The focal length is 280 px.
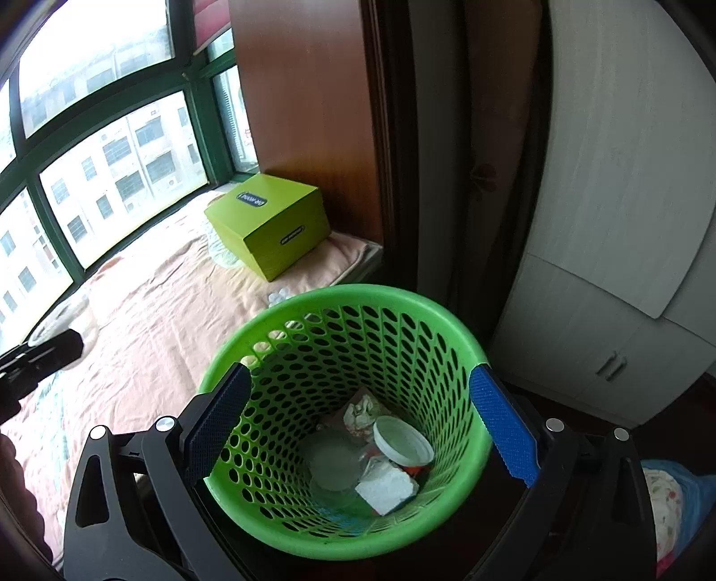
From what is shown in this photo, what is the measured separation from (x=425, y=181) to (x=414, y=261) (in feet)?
0.50

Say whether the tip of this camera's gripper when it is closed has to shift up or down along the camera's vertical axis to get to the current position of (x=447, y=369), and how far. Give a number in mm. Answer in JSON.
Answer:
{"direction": "down", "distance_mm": 46}

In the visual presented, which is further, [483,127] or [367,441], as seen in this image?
[483,127]

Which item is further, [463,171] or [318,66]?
[463,171]

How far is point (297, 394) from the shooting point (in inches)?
14.05

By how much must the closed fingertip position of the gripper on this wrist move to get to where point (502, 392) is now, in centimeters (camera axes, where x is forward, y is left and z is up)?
(-4.4, -5.0, -0.1)

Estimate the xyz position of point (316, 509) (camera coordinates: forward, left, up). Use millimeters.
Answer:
(253, 53, -267)

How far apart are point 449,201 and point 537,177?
20.6 centimetres

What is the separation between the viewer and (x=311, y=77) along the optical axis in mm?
298

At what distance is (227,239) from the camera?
1.394ft

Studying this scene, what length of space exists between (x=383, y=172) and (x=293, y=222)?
147 mm

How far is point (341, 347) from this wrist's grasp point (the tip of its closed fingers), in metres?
0.23

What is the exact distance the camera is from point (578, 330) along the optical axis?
49.8cm

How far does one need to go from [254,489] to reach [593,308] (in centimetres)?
67.0

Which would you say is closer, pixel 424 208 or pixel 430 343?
pixel 430 343

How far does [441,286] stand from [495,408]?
2.248 feet

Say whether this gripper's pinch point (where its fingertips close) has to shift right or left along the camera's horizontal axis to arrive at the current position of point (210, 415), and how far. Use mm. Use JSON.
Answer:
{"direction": "left", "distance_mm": 49}

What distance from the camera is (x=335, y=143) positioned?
1.169 ft

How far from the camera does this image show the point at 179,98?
597 millimetres

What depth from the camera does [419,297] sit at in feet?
0.92

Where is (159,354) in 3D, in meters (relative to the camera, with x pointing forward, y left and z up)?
(0.317, 0.292, -0.096)

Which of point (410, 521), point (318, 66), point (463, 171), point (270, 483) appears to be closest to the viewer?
point (410, 521)

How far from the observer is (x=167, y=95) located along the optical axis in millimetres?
550

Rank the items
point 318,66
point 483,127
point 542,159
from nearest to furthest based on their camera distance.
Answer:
1. point 318,66
2. point 542,159
3. point 483,127

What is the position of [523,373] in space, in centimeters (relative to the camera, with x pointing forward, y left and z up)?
(71.0, -49.9, -26.0)

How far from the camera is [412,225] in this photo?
449mm

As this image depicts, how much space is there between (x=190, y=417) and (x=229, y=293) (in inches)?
14.05
